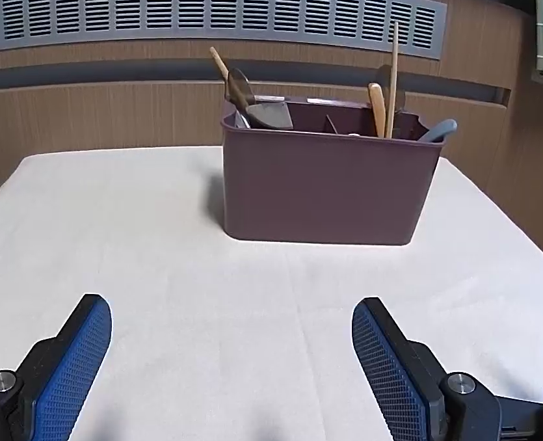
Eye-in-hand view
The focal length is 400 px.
Q1. Compute the depth of the worktop seen at 163,307 in camera coordinates. (in centimetres) Round it.
A1. 27 cm.

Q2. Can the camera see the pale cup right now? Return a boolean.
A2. False

Q3. So which is further, pixel 486,130 or pixel 532,213?
A3. Pixel 532,213.

